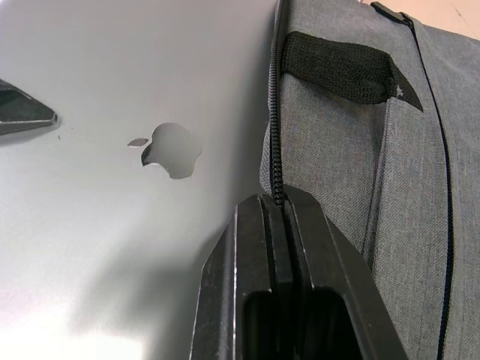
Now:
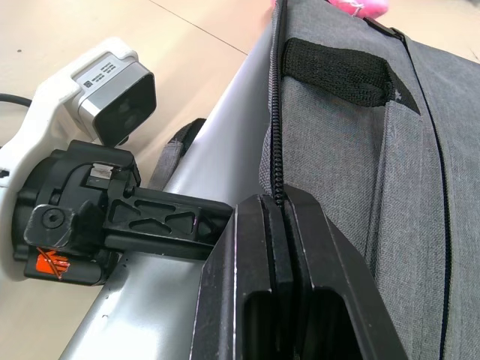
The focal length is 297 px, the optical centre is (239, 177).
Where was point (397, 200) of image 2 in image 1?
moved
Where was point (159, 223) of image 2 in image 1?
moved
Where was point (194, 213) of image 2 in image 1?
moved
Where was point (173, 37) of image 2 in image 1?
out of view
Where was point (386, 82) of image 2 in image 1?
moved
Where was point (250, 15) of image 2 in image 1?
out of view
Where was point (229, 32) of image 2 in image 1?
out of view
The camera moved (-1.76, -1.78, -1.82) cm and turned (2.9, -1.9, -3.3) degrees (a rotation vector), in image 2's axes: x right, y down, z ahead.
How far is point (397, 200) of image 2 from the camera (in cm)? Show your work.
In image 1: it moved, so can't triangulate
Estimated depth ≈ 10.7 cm
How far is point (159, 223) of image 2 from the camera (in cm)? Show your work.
In image 1: it moved, so can't triangulate
Estimated depth ≈ 11.4 cm
